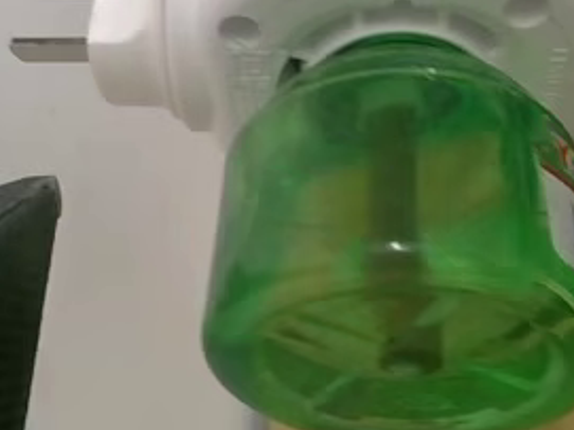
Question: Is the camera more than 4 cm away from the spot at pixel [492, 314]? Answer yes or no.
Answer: yes

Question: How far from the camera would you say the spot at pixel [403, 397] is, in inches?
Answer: 3.8

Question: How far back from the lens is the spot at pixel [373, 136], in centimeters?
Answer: 8.7

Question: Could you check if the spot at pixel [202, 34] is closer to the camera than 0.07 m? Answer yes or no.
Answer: no

